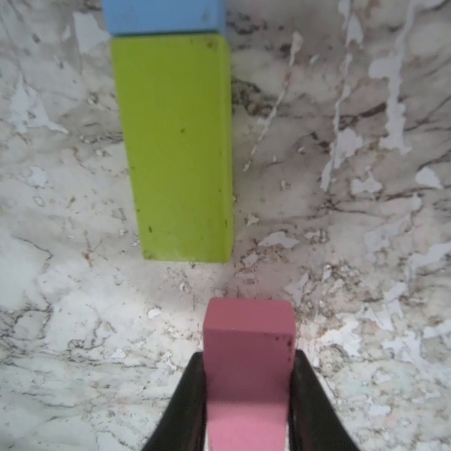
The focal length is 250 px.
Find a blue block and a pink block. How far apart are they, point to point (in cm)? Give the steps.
Blue block: pixel (130, 16), depth ≈ 6.2 cm
Pink block: pixel (240, 348), depth ≈ 7.6 cm
Offset across the image ≈ 8.7 cm
Depth offset = 7.6 − 6.2 = 1.4 cm
Total distance = √(offset across the image² + depth offset²) = √(8.7² + 1.4²) = 8.8 cm
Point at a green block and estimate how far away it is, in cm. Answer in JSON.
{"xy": [170, 69], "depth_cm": 6.5}
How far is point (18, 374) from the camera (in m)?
0.14
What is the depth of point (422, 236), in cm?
9.1
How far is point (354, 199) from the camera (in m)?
0.09
